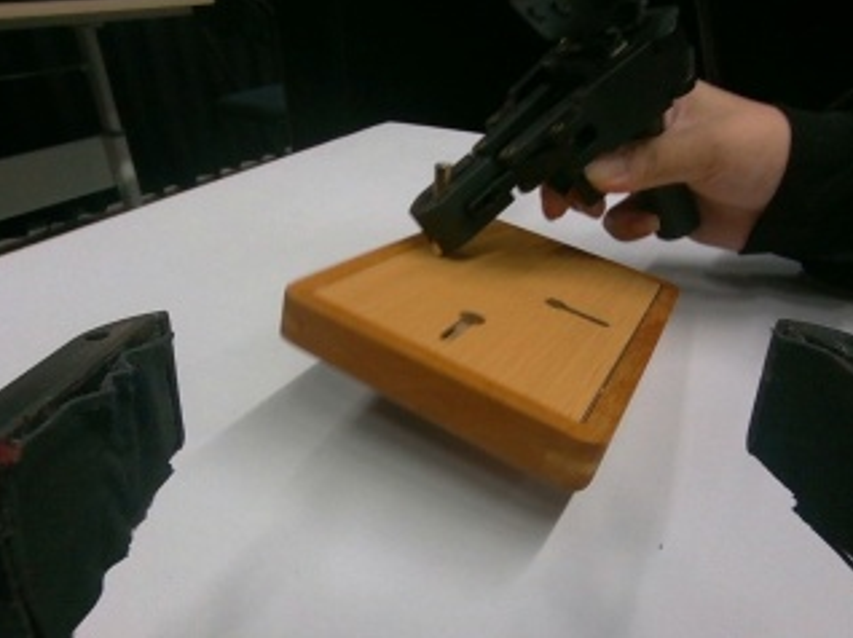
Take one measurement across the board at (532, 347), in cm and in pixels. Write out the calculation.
Physical span ≈ 11.9 cm
Edges: (350, 262), (632, 394)
Span in pixels = √((632 - 350)² + (394 - 262)²) = 311 px
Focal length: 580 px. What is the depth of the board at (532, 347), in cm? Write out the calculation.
Distance = focal length · physical span / span in pixels = 580 · 11.9 / 311 = 22.2 cm
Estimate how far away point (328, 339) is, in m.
0.202
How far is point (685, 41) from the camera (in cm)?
23.8
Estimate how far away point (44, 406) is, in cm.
6.1
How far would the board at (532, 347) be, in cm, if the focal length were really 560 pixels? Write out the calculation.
Distance = focal length · physical span / span in pixels = 560 · 11.9 / 311 = 21.4 cm
